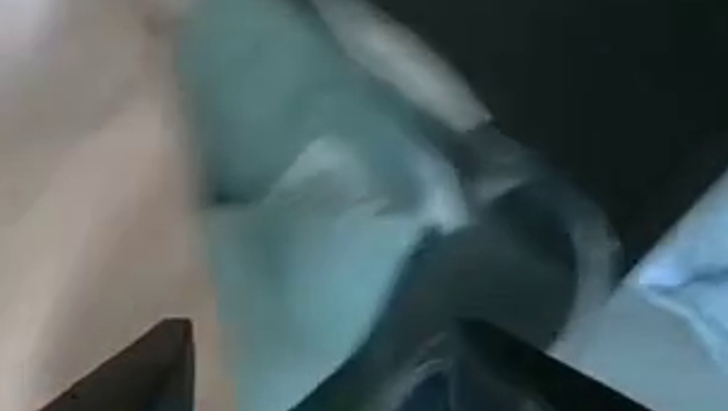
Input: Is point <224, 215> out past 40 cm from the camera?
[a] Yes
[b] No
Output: b
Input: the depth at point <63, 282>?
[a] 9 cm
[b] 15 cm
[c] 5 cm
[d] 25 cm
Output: d
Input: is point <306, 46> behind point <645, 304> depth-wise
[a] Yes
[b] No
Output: b
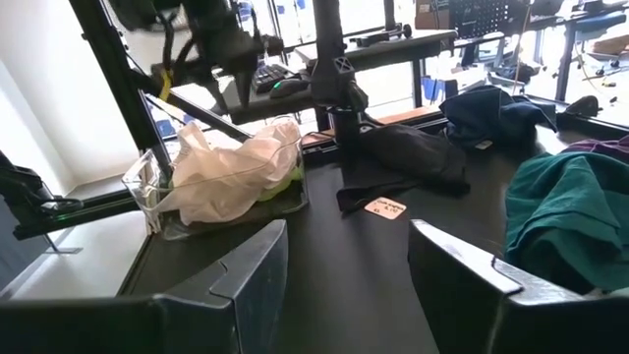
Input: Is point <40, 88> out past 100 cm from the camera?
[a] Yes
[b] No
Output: a
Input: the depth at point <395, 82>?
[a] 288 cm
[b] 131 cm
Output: a
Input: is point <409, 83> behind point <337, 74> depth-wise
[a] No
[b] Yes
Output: b
